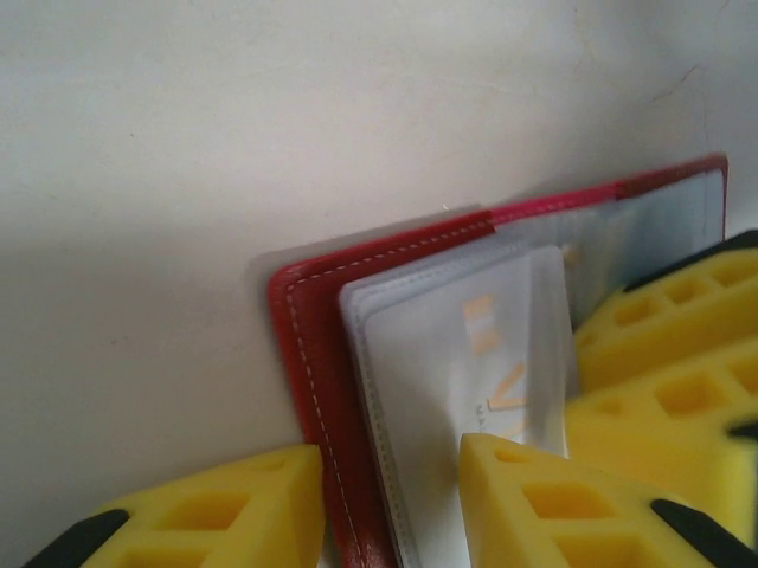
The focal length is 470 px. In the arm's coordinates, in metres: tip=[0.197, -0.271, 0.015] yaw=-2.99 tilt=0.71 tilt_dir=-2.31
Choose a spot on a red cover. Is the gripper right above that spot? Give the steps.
Red cover: at (310, 355)
Where the gripper would land: (387, 456)
Gap right in the picture ≈ -0.018 m
Gap up in the picture ≈ 0.023 m
Picture right, in the arm's axes = (cos(yaw), sin(yaw)) = (cos(-2.99), sin(-2.99)) = (-0.989, -0.151)
Picture up, in the arm's axes = (-sin(yaw), cos(yaw)) = (0.151, -0.989)
Move = gap right × picture right + gap up × picture up = -0.018 × (-0.989, -0.151) + 0.023 × (0.151, -0.989) = (0.021, -0.020) m
Goal = tip + move = (0.197, -0.271) + (0.021, -0.020) = (0.218, -0.291) m
Length of the move = √(0.021² + (-0.020)²) = 0.029 m
Lined up (within 0.02 m)? 0.029 ≥ 0.02, so no
